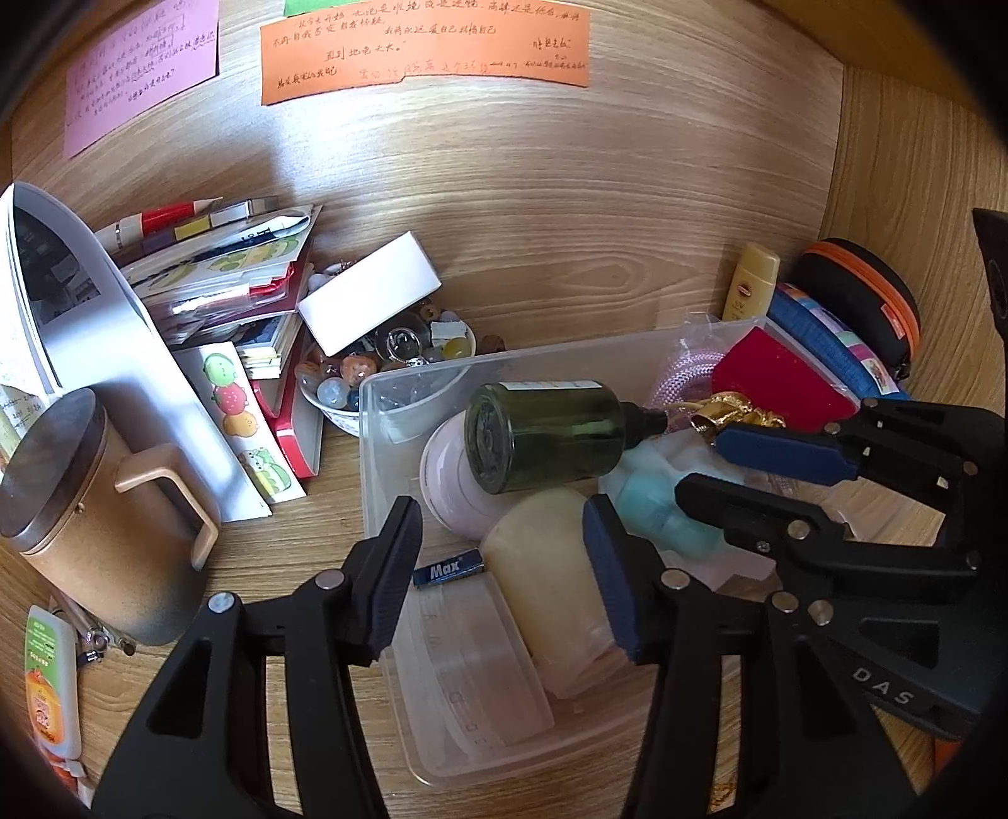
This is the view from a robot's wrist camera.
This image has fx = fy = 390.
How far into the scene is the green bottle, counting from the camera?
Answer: Depth: 13.1cm.
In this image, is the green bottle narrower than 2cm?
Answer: no
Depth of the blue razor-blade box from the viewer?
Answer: Approximately 12.4cm.
